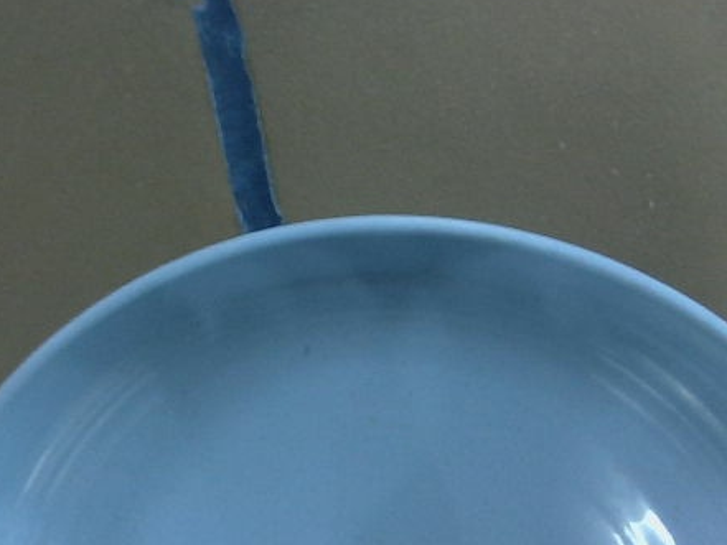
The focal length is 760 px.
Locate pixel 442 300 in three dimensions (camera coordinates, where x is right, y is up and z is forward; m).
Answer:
(0.016, -0.006, 0.151)

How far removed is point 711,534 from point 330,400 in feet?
0.260

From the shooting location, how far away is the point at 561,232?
0.524 ft

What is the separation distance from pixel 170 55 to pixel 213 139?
0.021 meters

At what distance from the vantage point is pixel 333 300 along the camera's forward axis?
152 mm

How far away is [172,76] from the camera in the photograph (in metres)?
0.164

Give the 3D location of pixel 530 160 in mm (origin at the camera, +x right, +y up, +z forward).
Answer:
(34, 23, 159)

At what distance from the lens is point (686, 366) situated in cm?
14.1

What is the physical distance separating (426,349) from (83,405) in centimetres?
7.0

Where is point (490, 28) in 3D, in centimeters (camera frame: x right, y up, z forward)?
(2.6, 5.1, 15.9)

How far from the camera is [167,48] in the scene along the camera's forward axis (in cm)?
16.4

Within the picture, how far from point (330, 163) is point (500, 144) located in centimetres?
3.6

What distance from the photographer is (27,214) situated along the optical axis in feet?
0.548

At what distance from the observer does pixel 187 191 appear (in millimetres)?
165

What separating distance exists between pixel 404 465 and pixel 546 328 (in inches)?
1.60

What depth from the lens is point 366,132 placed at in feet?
0.530

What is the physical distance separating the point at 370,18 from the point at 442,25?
1.5cm

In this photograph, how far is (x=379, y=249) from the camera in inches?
5.62
